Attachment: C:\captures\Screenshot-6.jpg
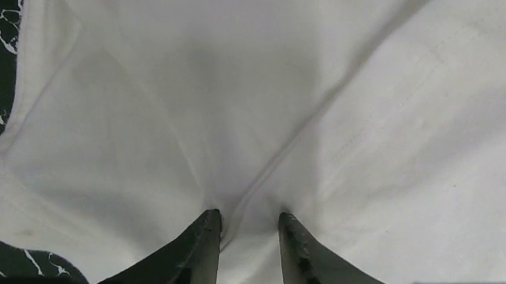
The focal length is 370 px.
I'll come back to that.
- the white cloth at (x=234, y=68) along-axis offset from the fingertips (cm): 2.8
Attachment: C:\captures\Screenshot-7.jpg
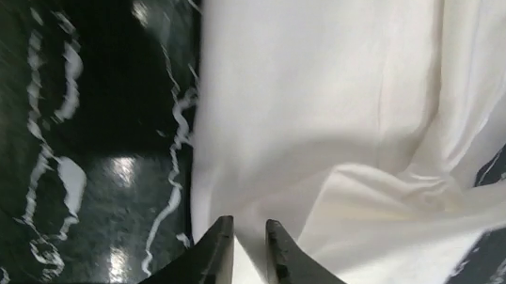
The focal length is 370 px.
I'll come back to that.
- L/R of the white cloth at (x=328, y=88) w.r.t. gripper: right
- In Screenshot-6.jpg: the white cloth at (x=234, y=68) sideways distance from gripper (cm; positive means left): 0.5
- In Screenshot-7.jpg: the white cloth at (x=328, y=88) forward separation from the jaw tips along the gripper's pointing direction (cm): 5.9
